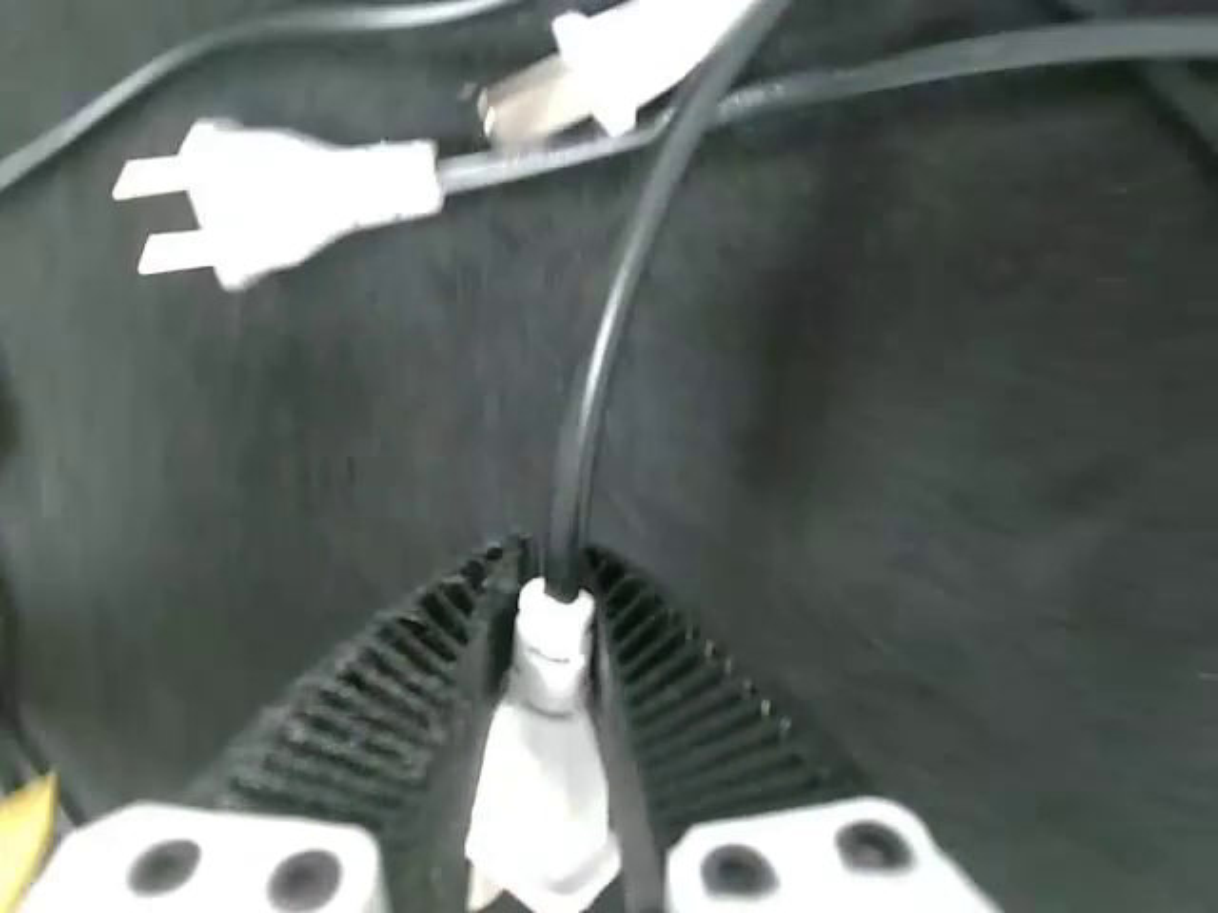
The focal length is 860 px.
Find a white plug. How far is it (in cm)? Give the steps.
Position in the image: (276, 194)
Opposite edges: (256, 130), (306, 257)
Size in the image = √((306 - 256)² + (257 - 130)²) = 136 px
Actual size ≈ 2.3 cm
Distance = focal length × actual size / size in the image = 860 × 2.3 / 136 = 14.5 cm
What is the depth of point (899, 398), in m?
0.156
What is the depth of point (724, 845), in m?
0.076
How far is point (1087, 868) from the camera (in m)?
0.194
